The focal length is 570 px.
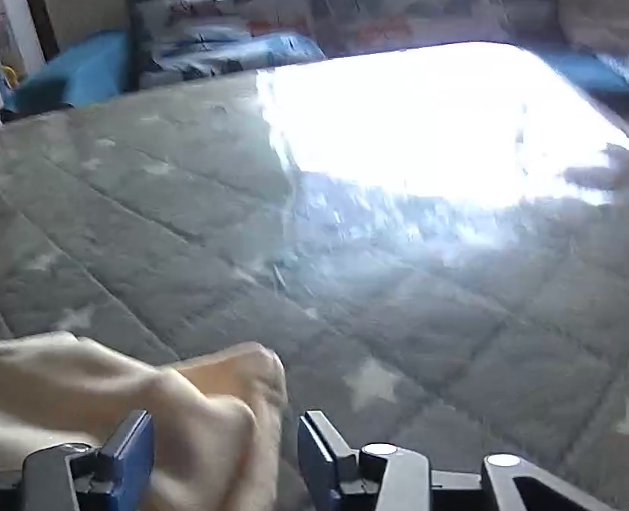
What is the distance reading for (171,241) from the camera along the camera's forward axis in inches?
11.90

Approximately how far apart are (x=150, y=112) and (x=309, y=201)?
25.8cm

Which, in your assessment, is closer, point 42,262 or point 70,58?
point 42,262

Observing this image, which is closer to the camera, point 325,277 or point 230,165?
point 325,277

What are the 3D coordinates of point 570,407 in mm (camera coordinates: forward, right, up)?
(179, 91, -51)

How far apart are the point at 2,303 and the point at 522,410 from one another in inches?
10.24

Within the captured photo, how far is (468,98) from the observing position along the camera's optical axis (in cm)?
43.1

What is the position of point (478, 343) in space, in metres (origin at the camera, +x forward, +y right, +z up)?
(0.210, 0.064, -0.033)

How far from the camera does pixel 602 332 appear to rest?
0.673 feet

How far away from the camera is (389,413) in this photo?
0.19 m

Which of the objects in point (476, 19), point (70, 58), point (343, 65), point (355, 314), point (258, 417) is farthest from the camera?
point (476, 19)

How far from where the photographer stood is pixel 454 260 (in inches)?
10.08

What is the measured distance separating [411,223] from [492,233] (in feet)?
0.14

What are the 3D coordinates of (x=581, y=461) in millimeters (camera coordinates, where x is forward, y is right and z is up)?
(159, 88, -63)

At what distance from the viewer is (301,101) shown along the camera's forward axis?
467 millimetres

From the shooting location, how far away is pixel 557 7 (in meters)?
1.81

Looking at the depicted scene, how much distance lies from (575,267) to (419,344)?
0.09 metres

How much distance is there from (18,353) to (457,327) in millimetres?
165

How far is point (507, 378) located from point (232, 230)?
16.9 cm

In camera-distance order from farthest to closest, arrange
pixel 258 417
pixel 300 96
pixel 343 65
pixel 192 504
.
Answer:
1. pixel 343 65
2. pixel 300 96
3. pixel 258 417
4. pixel 192 504

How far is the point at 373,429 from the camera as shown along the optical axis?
0.18 meters

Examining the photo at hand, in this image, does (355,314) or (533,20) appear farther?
(533,20)

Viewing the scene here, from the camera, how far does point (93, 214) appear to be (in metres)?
0.34
